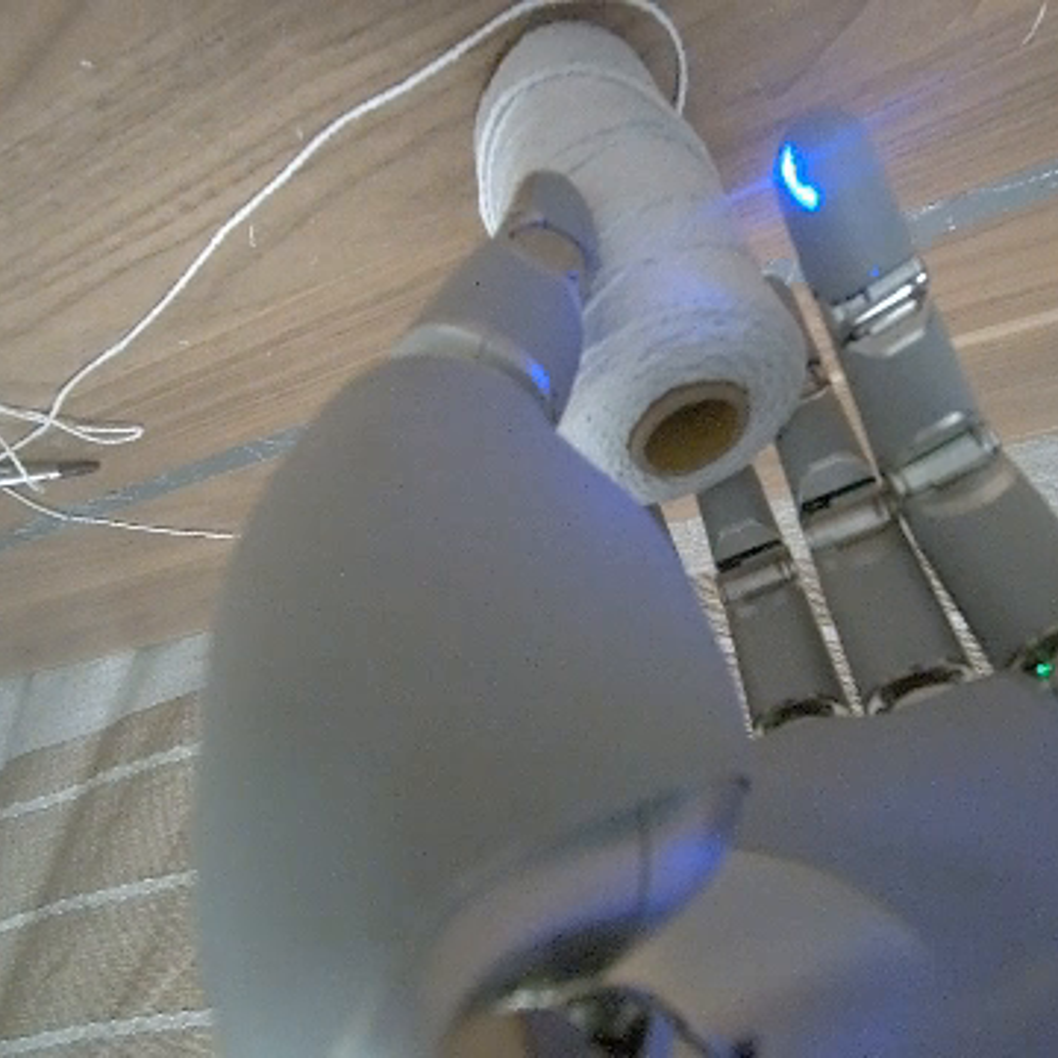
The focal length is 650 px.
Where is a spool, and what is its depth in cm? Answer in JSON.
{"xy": [648, 280], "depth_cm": 11.5}
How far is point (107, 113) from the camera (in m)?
0.16
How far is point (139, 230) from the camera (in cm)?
19.5
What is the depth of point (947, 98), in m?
0.19
